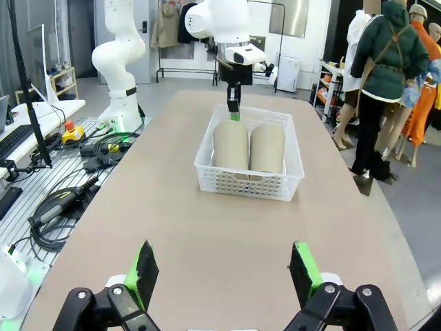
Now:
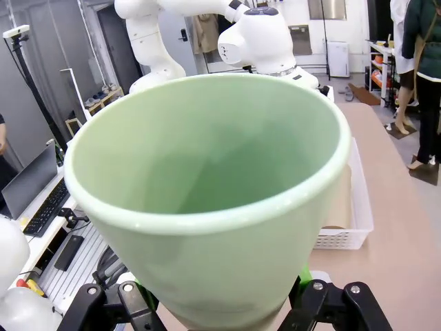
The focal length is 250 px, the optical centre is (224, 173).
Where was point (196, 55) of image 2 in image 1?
[151, 48]
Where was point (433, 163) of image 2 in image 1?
[367, 177]
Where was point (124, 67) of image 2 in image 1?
[79, 50]
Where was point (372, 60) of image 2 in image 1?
[321, 78]
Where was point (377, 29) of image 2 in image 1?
[332, 52]
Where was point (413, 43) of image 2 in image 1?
[363, 64]
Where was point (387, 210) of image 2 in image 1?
[317, 177]
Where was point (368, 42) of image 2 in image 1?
[321, 61]
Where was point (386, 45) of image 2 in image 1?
[337, 66]
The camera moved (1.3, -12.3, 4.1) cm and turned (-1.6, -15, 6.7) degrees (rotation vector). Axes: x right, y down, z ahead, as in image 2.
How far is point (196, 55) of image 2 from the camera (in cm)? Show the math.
In image 1: (151, 48)
Lens distortion: too large to triangulate
Depth ≈ 362.0 cm
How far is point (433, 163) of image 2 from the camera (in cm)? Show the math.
In image 1: (367, 177)
Lens distortion: too large to triangulate
Depth ≈ 162.2 cm
